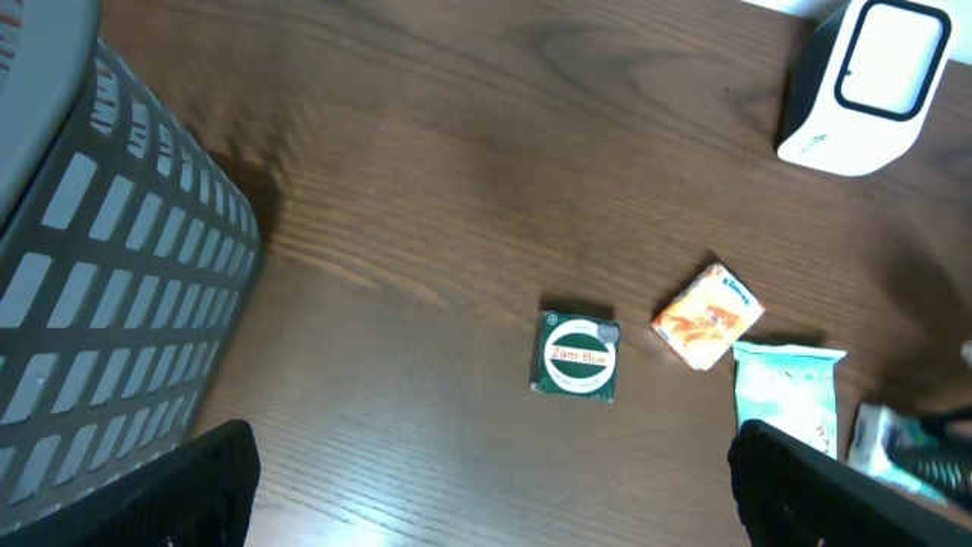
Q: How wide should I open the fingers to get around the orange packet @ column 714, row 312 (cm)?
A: 7.5cm
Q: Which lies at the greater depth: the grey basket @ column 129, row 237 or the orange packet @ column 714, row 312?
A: The orange packet
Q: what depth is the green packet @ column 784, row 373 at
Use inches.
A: 15.3in
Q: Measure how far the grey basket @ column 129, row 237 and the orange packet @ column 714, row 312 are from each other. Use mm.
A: 381mm
